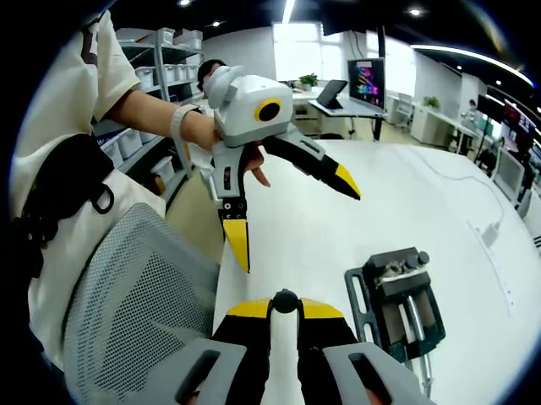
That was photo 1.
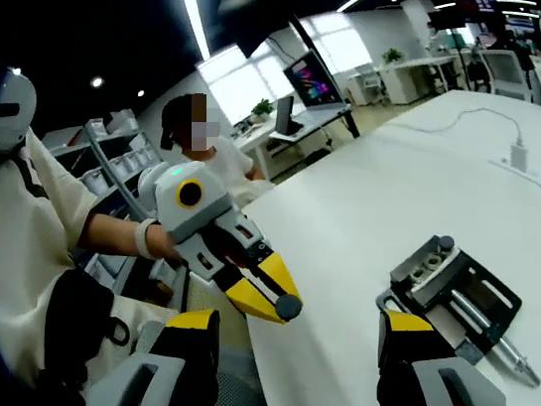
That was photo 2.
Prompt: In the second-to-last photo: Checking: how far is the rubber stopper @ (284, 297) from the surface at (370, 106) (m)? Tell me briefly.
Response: About 0.848 m.

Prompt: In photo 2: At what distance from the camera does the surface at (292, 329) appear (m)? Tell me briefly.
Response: The camera is 0.257 m from the surface at (292, 329).

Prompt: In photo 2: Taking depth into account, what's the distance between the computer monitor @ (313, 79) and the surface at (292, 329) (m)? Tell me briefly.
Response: They're about 0.831 m apart.

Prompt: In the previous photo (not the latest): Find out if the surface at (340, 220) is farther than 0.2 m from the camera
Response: yes

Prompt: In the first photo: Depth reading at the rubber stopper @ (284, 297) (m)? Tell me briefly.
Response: It's roughly 0.117 m from the lens.

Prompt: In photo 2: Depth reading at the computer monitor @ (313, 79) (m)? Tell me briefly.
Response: Its depth is about 0.728 m.

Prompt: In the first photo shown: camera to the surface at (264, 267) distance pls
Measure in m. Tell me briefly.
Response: Roughly 0.258 m from the viewpoint.

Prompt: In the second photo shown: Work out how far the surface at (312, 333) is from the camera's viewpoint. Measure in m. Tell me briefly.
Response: I'd say 0.236 m.

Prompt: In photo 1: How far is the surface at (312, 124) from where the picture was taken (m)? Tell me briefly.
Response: 3.276 m, roughly.

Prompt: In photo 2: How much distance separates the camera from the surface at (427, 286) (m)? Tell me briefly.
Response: I'd estimate 0.157 m.

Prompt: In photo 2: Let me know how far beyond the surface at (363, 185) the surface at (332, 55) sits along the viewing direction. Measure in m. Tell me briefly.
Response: The surface at (332, 55) is farther by 3.210 m.

